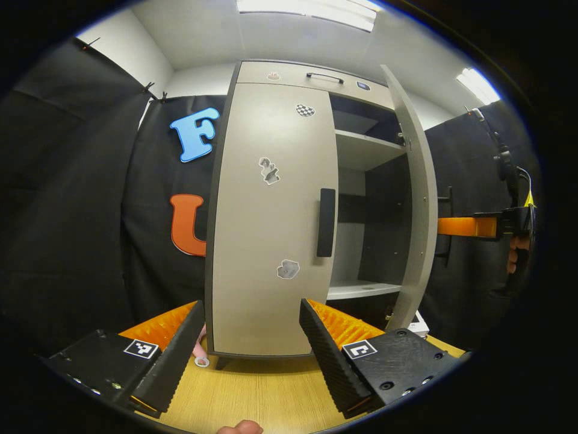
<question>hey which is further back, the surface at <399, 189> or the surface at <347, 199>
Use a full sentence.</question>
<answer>Of the two, the surface at <399, 189> and the surface at <347, 199>, the farther is the surface at <347, 199>.</answer>
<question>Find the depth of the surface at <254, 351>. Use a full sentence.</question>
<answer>Looking through the camera, the surface at <254, 351> is about 34.9 cm away.</answer>
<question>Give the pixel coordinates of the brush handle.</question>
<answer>I can't spot any brush handle.</answer>
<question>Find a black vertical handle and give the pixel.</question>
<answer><326, 222></answer>
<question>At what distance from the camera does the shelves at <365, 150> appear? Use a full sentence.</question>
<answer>From where the picture was taken, the shelves at <365, 150> is about 49.1 cm away.</answer>
